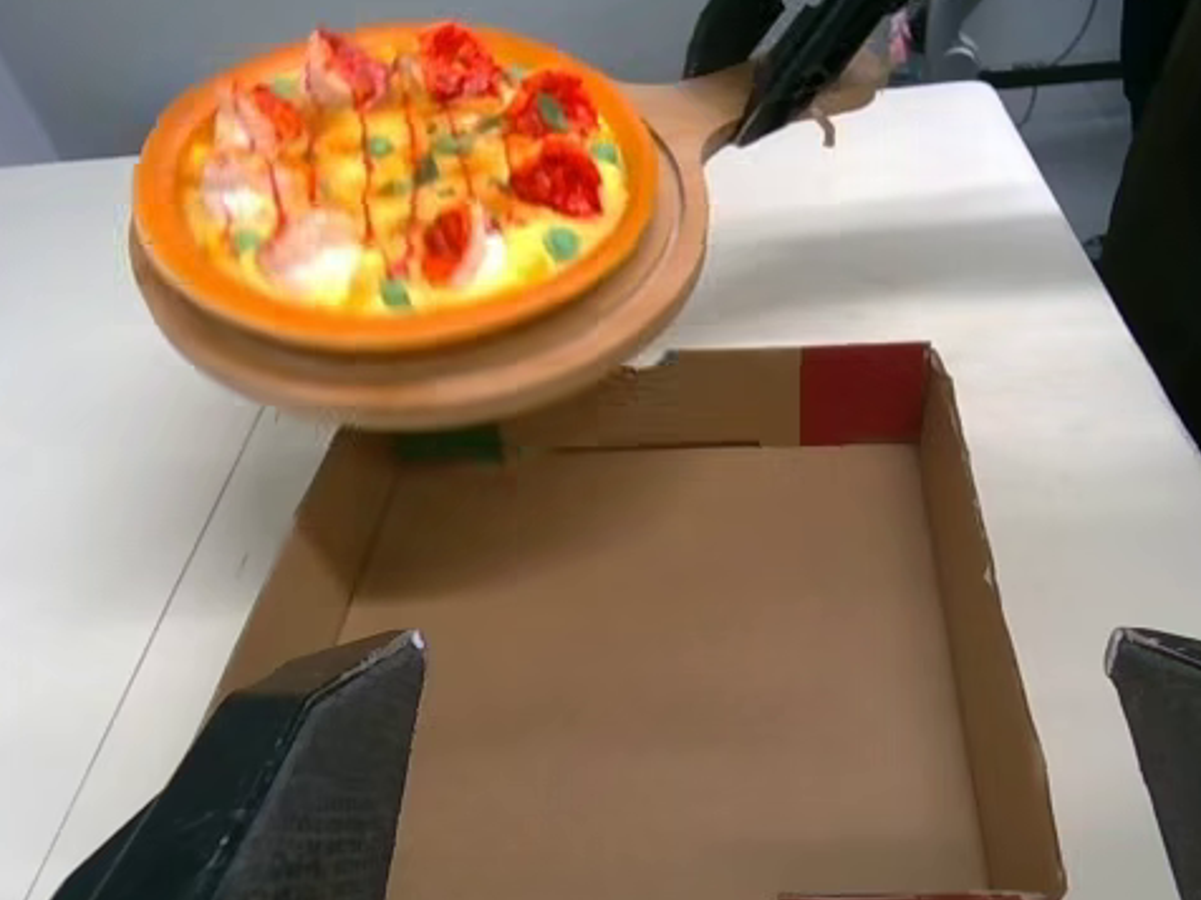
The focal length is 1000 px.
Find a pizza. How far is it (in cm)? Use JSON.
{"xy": [412, 175], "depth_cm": 31.5}
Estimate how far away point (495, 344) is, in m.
0.290
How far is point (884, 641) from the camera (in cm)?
31.5
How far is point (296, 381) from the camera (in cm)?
28.6
